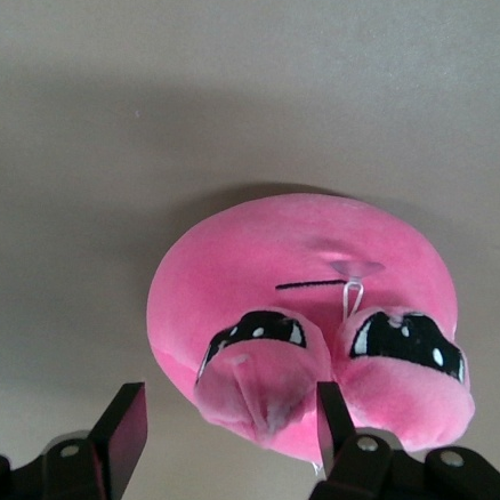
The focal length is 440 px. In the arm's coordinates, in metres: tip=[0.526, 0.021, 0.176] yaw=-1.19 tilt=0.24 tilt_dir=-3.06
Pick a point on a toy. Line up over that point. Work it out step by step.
Toy: at (291, 292)
Where the gripper would land: (230, 401)
Error right in the picture: about 0.022 m
Error up in the picture: about 0.016 m
Picture right, in the arm's axes = (cos(yaw), sin(yaw)) = (cos(-1.19), sin(-1.19)) = (0.372, -0.928)
Picture up, in the arm's axes = (-sin(yaw), cos(yaw)) = (0.928, 0.372)
Move = error right * picture right + error up * picture up = 0.022 * (0.372, -0.928) + 0.016 * (0.928, 0.372) = (0.023, -0.014) m
Target = tip + move = (0.526, 0.021) + (0.023, -0.014) = (0.549, 0.007) m
Distance to move = sqrt(0.023^2 + (-0.014)^2) = 0.027 m
Lined up to begin with (within 0.02 m)? 0.027 >= 0.02, so no
